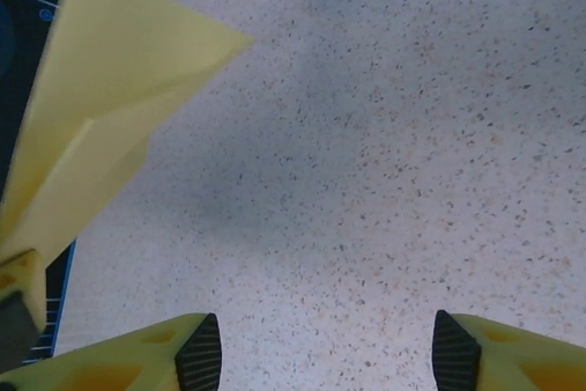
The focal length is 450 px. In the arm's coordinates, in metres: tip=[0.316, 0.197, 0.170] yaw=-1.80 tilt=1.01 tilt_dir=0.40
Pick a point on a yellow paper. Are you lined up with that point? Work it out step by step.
Yellow paper: pixel (130, 53)
Where the gripper would land if it went straight down: (571, 314)
Gap right in the picture ≈ -0.141 m
Gap up in the picture ≈ 0.127 m
Picture right, in the arm's axes = (cos(yaw), sin(yaw)) = (cos(-1.80), sin(-1.80)) = (-0.227, -0.974)
Picture up, in the arm's axes = (-sin(yaw), cos(yaw)) = (0.974, -0.227)
Move = gap right × picture right + gap up × picture up = -0.141 × (-0.227, -0.974) + 0.127 × (0.974, -0.227) = (0.156, 0.109) m
New position = tip + move = (0.316, 0.197) + (0.156, 0.109) = (0.472, 0.306) m
Distance to move = √(0.156² + 0.109²) = 0.190 m
Lined up (within 0.02 m)? 0.190 ≥ 0.02, so no
